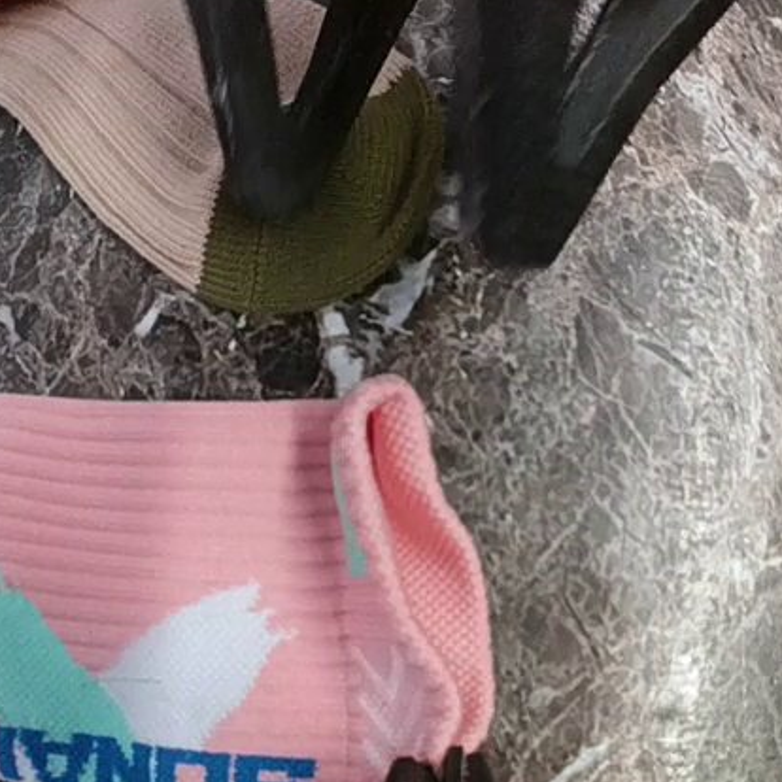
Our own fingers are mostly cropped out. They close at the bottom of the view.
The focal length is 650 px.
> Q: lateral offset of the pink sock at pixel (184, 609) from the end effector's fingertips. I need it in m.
Left: 0.049 metres
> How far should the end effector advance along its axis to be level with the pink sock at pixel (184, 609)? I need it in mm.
29 millimetres
